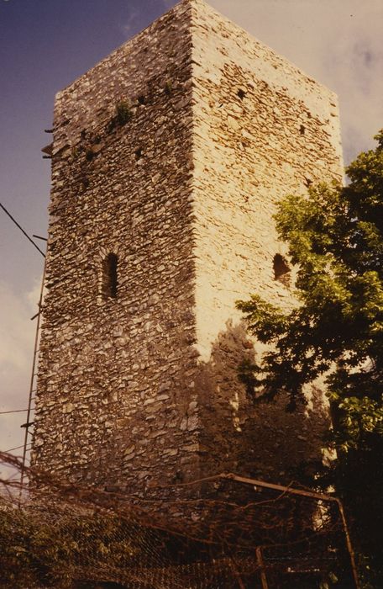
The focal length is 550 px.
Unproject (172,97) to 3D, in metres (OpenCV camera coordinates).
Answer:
(-0.34, -3.53, 9.94)

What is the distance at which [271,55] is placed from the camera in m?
11.5

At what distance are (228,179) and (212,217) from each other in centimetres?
100

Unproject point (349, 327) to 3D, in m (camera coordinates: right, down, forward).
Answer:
(2.10, 0.44, 7.36)

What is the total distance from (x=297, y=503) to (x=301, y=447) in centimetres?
266

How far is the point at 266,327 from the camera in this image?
776 cm

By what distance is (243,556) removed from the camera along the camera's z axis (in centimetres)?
604

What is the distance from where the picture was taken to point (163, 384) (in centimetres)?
826

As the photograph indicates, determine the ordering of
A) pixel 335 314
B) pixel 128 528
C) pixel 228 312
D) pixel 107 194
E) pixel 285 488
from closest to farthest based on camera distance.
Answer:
pixel 285 488 → pixel 128 528 → pixel 335 314 → pixel 228 312 → pixel 107 194

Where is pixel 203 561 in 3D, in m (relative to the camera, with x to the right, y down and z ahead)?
(0.13, 2.82, 5.87)

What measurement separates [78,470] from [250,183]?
579 cm

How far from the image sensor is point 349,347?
7094 millimetres

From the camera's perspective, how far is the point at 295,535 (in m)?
7.63

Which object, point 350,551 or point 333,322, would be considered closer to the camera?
point 350,551

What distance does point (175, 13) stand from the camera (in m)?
10.4

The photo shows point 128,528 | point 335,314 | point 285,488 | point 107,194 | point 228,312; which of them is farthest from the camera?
point 107,194

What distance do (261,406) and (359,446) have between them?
7.23 ft

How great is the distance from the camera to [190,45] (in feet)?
32.8

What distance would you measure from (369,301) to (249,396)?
8.86 ft

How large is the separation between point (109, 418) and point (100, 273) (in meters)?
2.65

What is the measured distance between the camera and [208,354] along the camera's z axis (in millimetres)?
8164

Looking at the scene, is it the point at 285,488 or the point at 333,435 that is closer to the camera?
the point at 285,488

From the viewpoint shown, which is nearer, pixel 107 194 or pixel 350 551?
pixel 350 551
